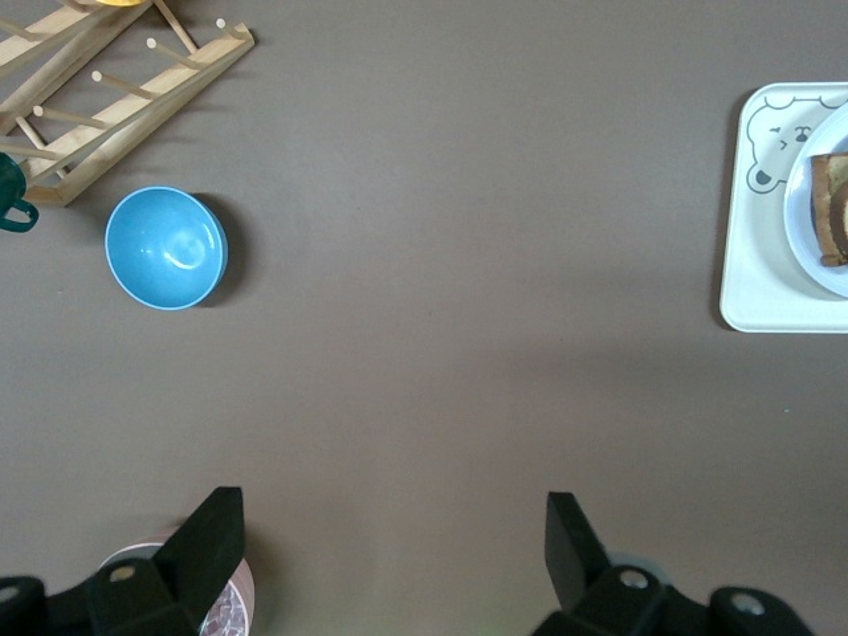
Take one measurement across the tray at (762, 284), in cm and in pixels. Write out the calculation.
Physical span ≈ 26.9 cm
Edges: (783, 84), (783, 331)
Span in pixels = 331 - 84 = 247 px
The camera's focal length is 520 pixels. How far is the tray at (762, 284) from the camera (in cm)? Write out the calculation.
Depth = focal length × physical span / span in pixels = 520 × 26.9 / 247 = 56.6 cm
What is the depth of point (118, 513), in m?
0.67
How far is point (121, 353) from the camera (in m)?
0.63
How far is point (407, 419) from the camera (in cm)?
62.6
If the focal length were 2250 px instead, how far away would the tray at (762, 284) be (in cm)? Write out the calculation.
Depth = focal length × physical span / span in pixels = 2250 × 26.9 / 247 = 245.0 cm
